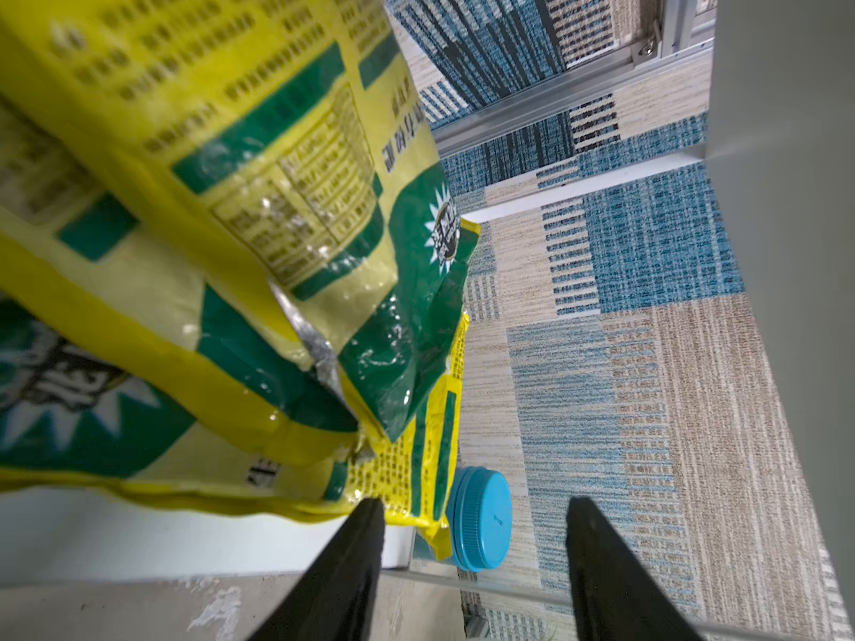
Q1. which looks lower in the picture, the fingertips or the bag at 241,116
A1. In the picture, the fingertips appear lower than the bag at 241,116.

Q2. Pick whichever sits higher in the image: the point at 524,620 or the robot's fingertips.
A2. The robot's fingertips are higher in the image.

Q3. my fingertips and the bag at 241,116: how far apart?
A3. The gap between the jaw tips and the bag at 241,116 is about 10 cm.

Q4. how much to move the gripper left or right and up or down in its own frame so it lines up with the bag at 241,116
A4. To center the bag at 241,116 on the tool axis, the gripper moves 4 cm left and 9 cm up.

